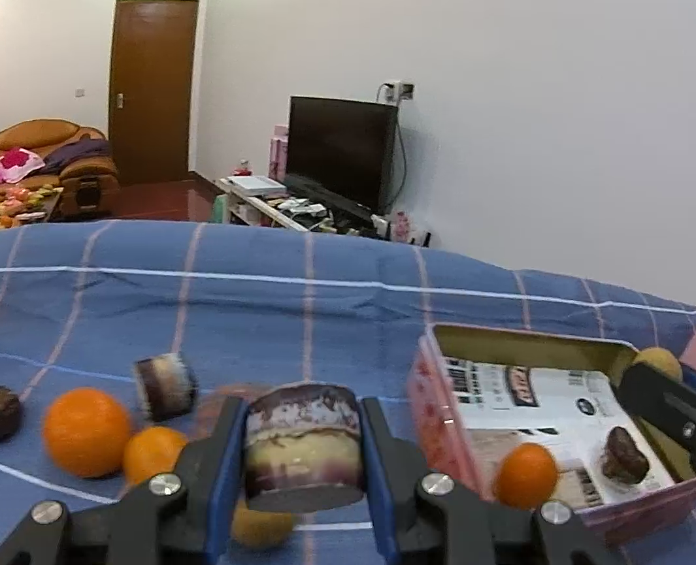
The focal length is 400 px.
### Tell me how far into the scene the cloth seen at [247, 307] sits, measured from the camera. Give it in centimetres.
That's 27.7 centimeters.

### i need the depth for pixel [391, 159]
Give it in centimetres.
166.4 centimeters, roughly.

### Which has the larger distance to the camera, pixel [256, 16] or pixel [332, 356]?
Pixel [256, 16] is farther.

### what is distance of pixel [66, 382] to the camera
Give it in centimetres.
It's about 20.4 centimeters away.

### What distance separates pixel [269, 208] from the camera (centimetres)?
About 184.3 centimeters.

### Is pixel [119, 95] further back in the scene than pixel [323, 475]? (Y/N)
Y

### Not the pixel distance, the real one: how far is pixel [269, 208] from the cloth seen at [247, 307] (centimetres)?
Straight line: 163.5 centimeters.

